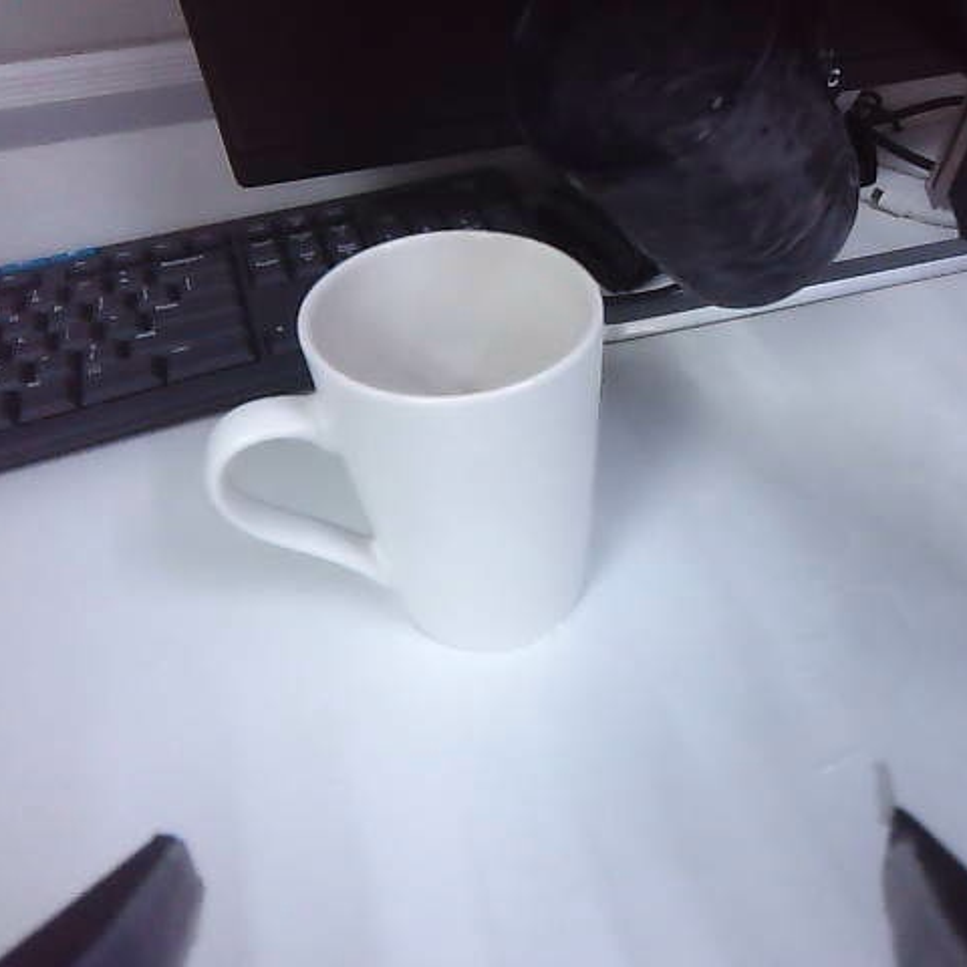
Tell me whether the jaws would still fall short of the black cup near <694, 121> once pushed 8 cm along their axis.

Yep

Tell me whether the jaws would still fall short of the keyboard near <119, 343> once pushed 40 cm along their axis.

Nope

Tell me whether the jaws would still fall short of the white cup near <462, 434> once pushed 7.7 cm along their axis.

Yep

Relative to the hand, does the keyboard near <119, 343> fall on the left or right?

Left

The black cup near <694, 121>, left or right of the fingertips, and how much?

2.6 cm to the right

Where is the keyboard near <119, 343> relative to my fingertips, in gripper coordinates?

21.6 cm to the left, 6.3 cm down, 32.1 cm forward

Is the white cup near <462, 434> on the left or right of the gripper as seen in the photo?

Left

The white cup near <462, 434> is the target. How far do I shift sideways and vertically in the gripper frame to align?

3.4 cm to the left, 2.6 cm down

